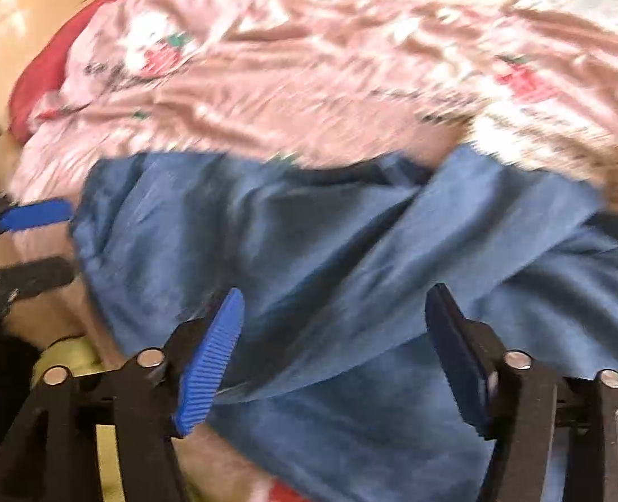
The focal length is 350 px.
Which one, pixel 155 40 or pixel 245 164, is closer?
pixel 245 164

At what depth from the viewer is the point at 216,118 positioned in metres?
0.367

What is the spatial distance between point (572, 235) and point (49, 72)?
81.8 centimetres

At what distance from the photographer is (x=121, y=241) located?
25.1 centimetres

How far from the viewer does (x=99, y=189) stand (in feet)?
0.860

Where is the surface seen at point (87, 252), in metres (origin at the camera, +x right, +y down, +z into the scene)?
(-0.183, 0.007, 0.245)

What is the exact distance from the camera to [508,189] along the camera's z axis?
0.635ft

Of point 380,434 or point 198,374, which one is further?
point 380,434

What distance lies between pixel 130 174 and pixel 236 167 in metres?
0.100

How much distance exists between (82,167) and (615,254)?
0.552 m

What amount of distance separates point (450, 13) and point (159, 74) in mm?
502

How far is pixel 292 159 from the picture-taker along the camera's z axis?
0.296 metres

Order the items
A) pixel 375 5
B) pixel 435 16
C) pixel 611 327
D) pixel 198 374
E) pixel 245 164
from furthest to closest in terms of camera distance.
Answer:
pixel 375 5, pixel 435 16, pixel 245 164, pixel 611 327, pixel 198 374

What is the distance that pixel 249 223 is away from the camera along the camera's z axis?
22.2 cm

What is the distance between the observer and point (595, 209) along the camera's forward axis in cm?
17.1

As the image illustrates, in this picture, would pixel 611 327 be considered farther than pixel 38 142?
No

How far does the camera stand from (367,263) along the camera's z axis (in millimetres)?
183

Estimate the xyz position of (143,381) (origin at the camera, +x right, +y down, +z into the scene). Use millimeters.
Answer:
(-39, 32, 72)

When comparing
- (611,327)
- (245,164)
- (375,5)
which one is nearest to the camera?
(611,327)

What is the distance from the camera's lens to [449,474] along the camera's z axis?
0.131m

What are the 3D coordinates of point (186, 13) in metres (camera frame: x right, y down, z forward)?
(-0.236, -0.424, 0.499)

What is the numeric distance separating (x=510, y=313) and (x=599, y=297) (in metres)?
0.059

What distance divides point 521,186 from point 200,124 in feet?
1.106
